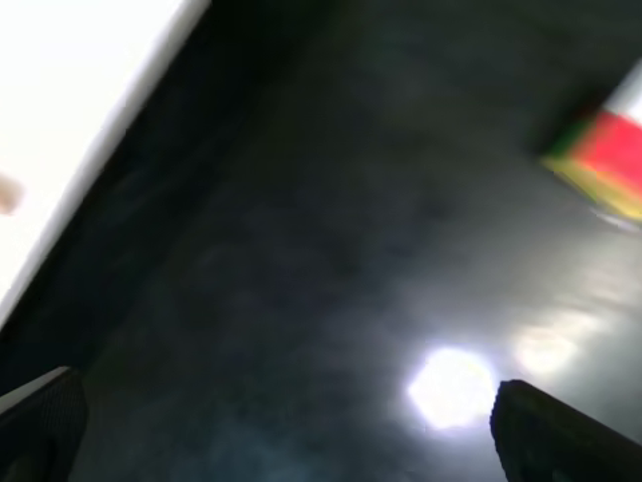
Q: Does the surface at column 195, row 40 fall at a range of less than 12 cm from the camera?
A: no
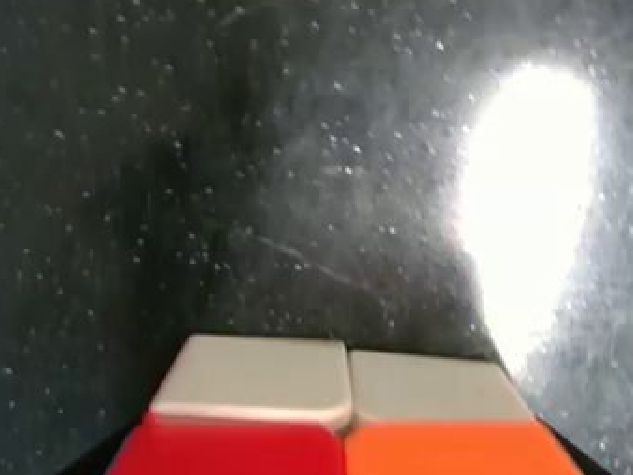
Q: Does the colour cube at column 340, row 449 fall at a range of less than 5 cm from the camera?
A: no
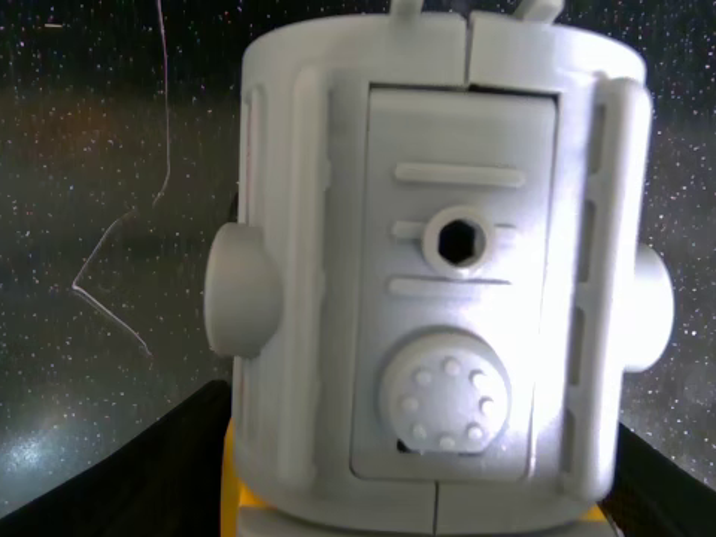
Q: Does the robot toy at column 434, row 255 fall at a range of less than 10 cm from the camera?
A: yes
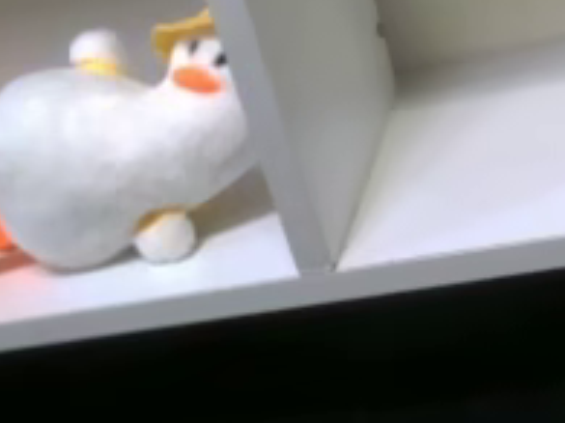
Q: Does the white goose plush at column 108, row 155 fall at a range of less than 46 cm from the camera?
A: yes
